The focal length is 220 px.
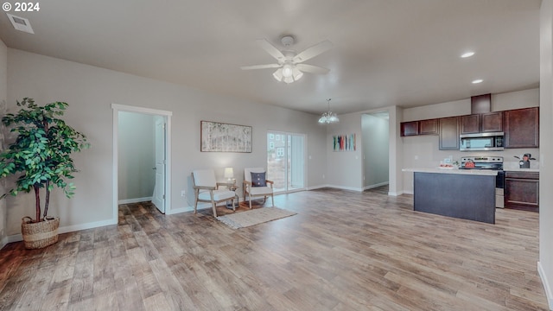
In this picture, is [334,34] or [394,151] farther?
[394,151]

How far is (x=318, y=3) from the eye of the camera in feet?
6.89

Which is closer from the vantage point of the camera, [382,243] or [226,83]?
[382,243]

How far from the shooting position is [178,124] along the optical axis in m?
4.56

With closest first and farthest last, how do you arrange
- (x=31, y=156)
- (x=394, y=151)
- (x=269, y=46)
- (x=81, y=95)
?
(x=269, y=46) < (x=31, y=156) < (x=81, y=95) < (x=394, y=151)

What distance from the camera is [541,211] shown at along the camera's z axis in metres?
2.16

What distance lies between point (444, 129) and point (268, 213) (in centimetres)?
521

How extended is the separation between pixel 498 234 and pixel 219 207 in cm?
497

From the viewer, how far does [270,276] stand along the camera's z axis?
7.28ft

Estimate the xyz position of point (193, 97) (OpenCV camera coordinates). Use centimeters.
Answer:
(-183, -128, 477)

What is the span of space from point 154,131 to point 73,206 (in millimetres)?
2671

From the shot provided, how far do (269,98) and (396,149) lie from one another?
4067 mm

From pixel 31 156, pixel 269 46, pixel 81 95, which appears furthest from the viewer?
pixel 81 95

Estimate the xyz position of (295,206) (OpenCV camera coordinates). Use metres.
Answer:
(0.47, 1.21, 5.21)

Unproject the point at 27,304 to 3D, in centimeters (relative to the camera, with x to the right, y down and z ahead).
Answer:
(-206, 123, 180)

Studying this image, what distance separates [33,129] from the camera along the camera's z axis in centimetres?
281

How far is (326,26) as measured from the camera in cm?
248

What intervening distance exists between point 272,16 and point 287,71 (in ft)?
2.02

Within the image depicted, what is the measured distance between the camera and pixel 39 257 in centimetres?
262

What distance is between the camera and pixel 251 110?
19.2ft

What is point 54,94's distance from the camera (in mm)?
3324

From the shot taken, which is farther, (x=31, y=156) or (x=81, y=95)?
(x=81, y=95)

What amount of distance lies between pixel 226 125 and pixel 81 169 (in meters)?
2.81
